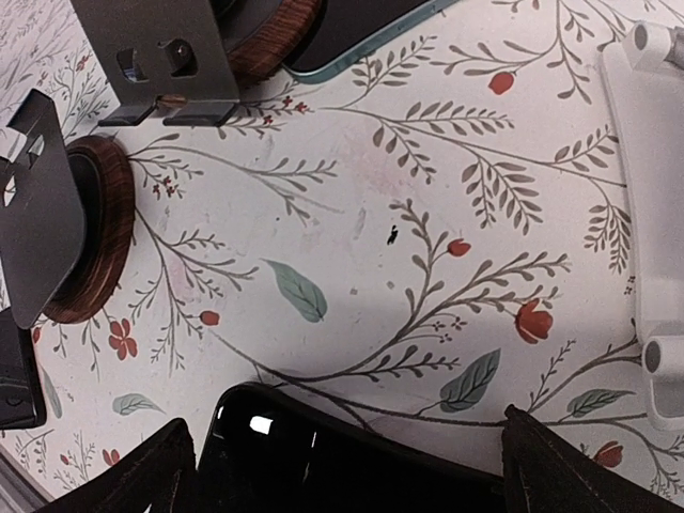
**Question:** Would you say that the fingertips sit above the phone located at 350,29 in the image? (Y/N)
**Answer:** N.

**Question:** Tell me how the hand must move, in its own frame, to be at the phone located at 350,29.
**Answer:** Right 0.001 m, up 0.112 m, forward 0.076 m.

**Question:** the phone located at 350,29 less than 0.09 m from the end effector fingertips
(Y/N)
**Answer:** N.

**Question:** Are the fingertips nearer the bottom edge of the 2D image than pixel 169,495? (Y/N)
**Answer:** N.

